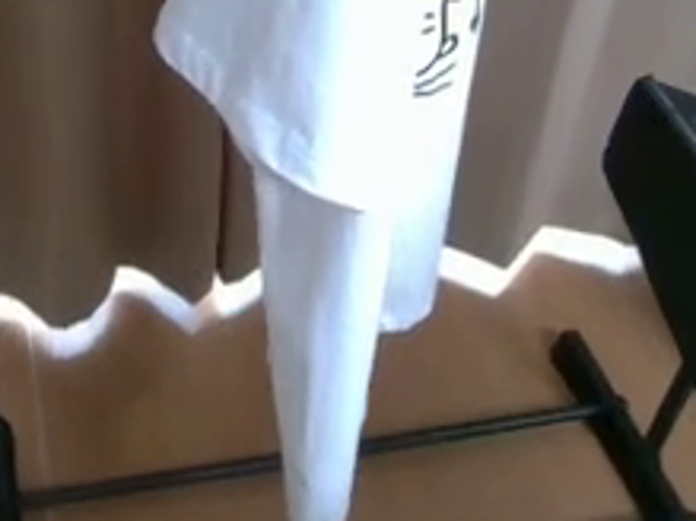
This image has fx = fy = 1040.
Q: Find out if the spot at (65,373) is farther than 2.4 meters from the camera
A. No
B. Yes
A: A
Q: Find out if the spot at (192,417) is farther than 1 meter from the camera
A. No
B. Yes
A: B
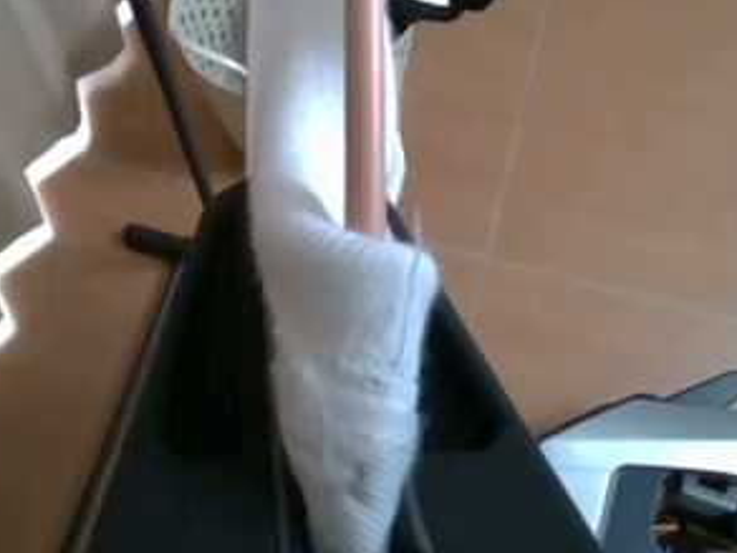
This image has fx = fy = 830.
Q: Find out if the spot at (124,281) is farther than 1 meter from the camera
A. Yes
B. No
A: A
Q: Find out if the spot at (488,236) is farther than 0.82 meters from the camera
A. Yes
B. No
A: A
